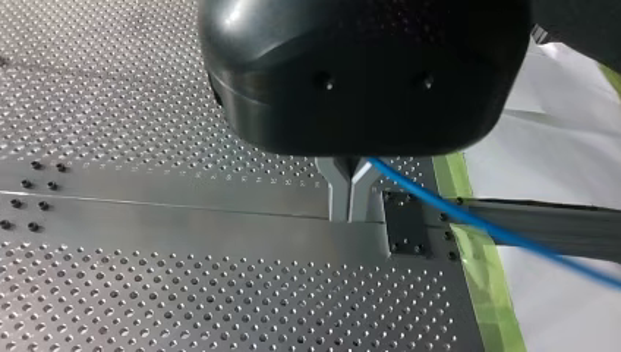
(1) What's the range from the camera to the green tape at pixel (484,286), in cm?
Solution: Somewhere near 54.3 cm.
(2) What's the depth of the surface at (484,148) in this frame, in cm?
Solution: Approximately 70.1 cm.
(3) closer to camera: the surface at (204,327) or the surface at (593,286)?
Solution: I'd say the surface at (204,327).
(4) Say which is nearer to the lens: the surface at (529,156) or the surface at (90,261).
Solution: I'd say the surface at (90,261).
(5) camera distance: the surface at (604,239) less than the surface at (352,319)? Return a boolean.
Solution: False
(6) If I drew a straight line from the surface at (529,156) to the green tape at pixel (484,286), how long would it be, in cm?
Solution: Looks like 27.2 cm.
